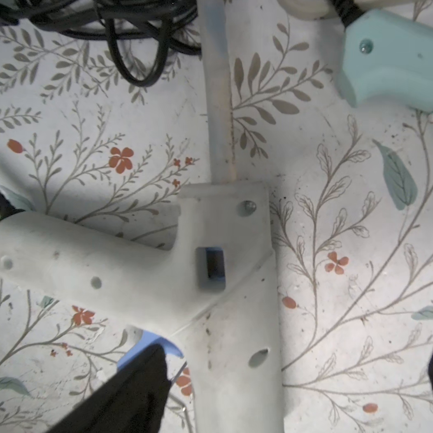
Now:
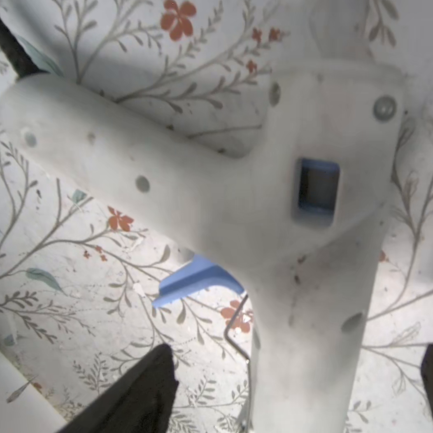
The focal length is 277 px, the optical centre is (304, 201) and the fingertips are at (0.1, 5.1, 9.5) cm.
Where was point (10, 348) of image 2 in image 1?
out of view
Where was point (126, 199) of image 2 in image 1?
[84, 297]
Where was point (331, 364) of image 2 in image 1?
[247, 396]
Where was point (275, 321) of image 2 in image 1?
[199, 369]
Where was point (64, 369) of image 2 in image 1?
out of view
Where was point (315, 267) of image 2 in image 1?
[218, 320]
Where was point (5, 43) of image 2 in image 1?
out of view
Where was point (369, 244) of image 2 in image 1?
[256, 296]
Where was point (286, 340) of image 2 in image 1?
[209, 382]
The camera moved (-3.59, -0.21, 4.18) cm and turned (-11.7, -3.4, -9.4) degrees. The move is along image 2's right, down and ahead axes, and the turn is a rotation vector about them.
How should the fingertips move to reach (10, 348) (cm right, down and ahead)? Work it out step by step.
Match in image 1: out of view, so can't triangulate
Estimated depth ≈ 18.8 cm
Right of the camera ≈ -20.0 cm
Down from the camera ≈ 9.4 cm
From the fingertips = (right, down, depth) - fingertips = (-20.0, 9.4, 18.8) - (0.1, 5.1, 9.5) = (-20.1, 4.3, 9.3) cm
Between the fingers? no
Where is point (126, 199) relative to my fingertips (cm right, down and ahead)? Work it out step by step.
Match in image 1: (84, 297)
Lens distortion: small
Without the rotation = (84, 297) rotated by (11.7, 3.4, 9.4) degrees = (109, 202)
Disparity in x = 109 - 126 = -17 px
Pixels from centre = 109 - 304 = -195 px
Depth = (focal length × move right - pixels from centre × move ahead) / disparity = (277 × (-3.59) - (-195) × 4.18) / (-17) = (-994.43 - (-815.1)) / (-17) = -179.33 / (-17) = 10.5 cm
Right of the camera = (x - centre x) × depth / focal length = (126 - 304) × 10.5 / 277 = -6.7 cm
Down from the camera = (y - centre y) × depth / focal length = (199 - 201) × 10.5 / 277 = -0.1 cm
From the fingertips = (right, down, depth) - fingertips = (-6.7, -0.1, 10.5) - (0.1, 5.1, 9.5) = (-6.8, -5.2, 1.0) cm
Between the fingers? no
